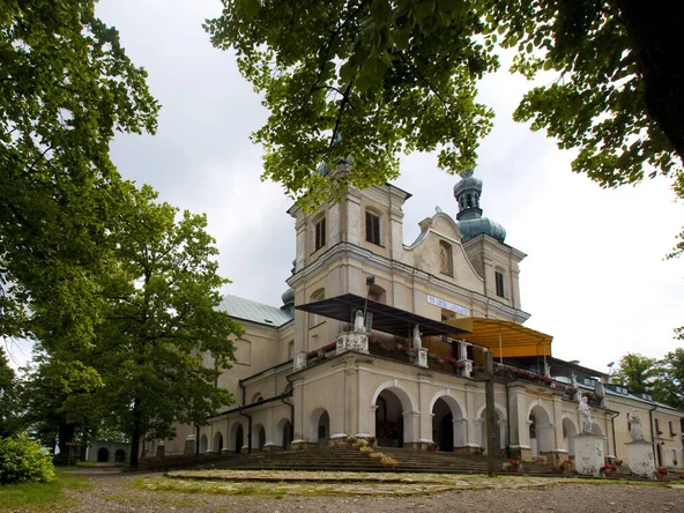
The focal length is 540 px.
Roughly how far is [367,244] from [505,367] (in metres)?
8.50

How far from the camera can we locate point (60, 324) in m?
11.9

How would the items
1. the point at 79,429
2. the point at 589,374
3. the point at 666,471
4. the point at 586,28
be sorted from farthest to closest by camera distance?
the point at 79,429 > the point at 589,374 > the point at 666,471 > the point at 586,28

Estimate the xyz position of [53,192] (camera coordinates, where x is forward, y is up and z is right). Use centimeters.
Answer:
(1032, 122, -548)

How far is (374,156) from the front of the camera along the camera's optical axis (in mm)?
10236

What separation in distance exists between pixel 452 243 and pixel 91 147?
22.8 metres

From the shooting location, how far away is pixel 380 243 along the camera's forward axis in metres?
26.8

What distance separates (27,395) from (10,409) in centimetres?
328

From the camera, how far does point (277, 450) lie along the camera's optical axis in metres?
26.3

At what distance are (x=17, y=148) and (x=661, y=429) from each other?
47.0 meters

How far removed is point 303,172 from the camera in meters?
10.1

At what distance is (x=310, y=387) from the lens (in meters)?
22.4

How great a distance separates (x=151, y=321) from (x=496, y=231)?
21891 millimetres

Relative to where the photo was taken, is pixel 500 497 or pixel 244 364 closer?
pixel 500 497

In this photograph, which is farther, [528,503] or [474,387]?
[474,387]

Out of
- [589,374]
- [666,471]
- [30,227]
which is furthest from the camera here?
[589,374]

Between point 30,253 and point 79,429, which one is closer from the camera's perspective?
point 30,253

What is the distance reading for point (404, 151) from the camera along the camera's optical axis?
35.3 feet

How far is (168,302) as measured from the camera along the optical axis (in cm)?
2177

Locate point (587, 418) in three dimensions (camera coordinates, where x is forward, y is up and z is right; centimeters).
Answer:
(1903, -568, 860)

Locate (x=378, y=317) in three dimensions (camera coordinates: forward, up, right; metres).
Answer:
(23.18, -2.59, 1.55)

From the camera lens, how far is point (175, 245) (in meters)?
23.8

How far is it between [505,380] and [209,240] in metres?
14.6
